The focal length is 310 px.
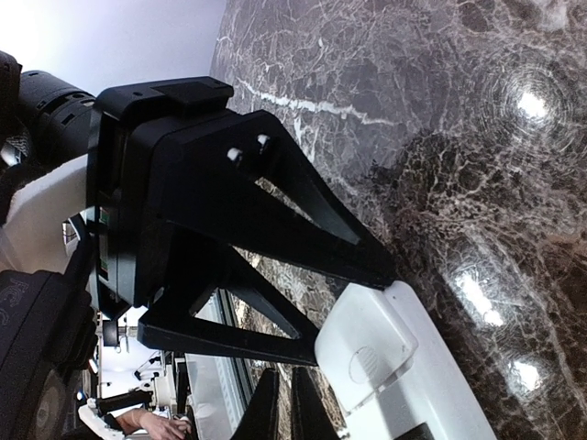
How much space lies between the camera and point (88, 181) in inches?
3.32

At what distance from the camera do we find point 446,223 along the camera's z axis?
0.091 m

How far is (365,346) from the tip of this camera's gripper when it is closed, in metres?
0.029

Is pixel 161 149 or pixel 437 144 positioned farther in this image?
pixel 437 144

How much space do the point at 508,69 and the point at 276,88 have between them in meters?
0.185

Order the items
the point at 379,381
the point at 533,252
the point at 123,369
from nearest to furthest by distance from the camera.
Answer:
the point at 533,252 < the point at 379,381 < the point at 123,369

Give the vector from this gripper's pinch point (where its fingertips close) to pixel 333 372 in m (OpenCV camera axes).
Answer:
(0.018, 0.007, 0.018)

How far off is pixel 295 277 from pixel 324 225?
80 mm

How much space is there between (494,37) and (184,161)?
0.097 m

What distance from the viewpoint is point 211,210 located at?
0.080 metres

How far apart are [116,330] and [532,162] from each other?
148.43 inches

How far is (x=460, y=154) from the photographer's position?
86 millimetres

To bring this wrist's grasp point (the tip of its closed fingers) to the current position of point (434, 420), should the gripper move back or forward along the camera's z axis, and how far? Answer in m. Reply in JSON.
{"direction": "back", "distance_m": 0.026}

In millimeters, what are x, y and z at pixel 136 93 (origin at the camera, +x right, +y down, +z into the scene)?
(-42, -36, 77)

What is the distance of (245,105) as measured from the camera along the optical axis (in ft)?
1.006

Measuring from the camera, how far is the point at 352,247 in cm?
9.6

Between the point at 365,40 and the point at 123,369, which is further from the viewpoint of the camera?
the point at 123,369

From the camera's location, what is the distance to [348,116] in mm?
142

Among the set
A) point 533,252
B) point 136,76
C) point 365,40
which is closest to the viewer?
point 533,252

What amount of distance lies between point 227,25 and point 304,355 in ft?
1.625

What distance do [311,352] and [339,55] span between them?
146mm

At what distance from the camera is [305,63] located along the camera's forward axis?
7.21 inches

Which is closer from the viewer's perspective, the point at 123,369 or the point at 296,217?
the point at 296,217

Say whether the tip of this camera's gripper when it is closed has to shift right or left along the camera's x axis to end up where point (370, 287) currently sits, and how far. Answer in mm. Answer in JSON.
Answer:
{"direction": "right", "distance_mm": 27}

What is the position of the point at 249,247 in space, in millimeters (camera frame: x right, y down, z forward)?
(-10, 8, 86)

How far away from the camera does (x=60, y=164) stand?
3.90 inches

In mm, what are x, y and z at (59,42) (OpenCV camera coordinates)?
(-459, -362, 454)
